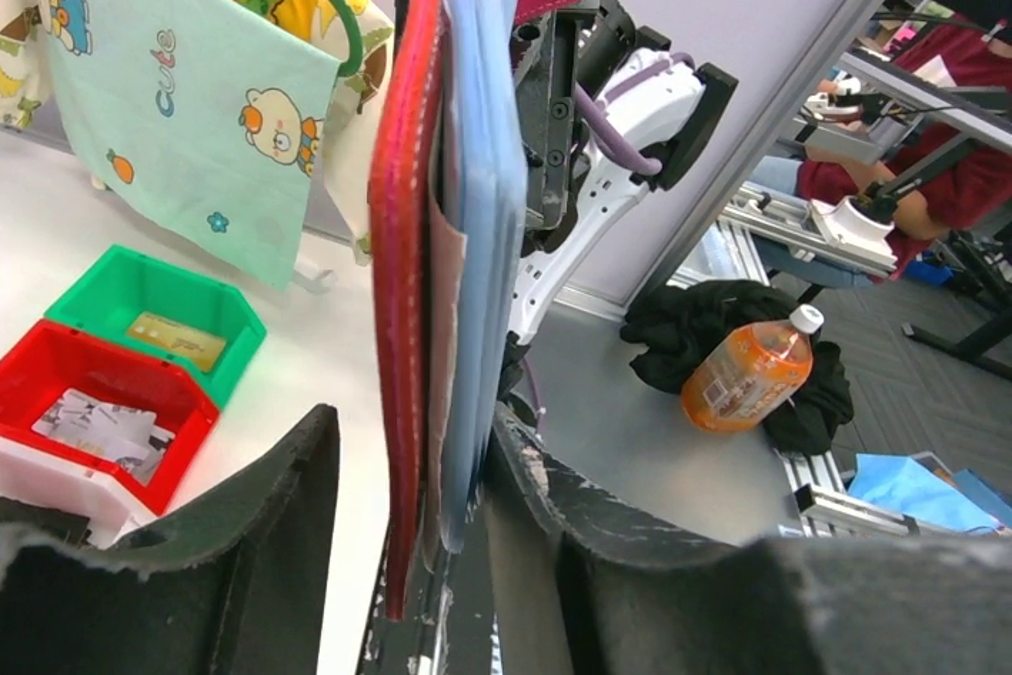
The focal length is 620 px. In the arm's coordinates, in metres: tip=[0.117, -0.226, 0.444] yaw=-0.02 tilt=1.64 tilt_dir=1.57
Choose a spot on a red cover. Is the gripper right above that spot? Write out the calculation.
Red cover: pixel (413, 93)
Spot straight below the gripper: below the image
Gap right in the image ≈ -0.020 m
Gap up in the image ≈ -0.007 m, ignoring height (the point only appears above the landing spot because of the viewpoint)
Image right, in the arm's axes = (cos(yaw), sin(yaw)) = (cos(-0.02), sin(-0.02)) = (1.000, -0.020)
Image up, in the arm's axes = (-sin(yaw), cos(yaw)) = (0.020, 1.000)
Move = gap right * image right + gap up * image up = -0.020 * (1.000, -0.020) + (-0.007) * (0.020, 1.000) = (-0.020, -0.007) m
Target = tip + move = (0.117, -0.226) + (-0.020, -0.007) = (0.097, -0.233) m
Distance to move = sqrt((-0.020)^2 + (-0.007)^2) = 0.021 m
Lined up (within 0.02 m)? 0.021 >= 0.02, so no
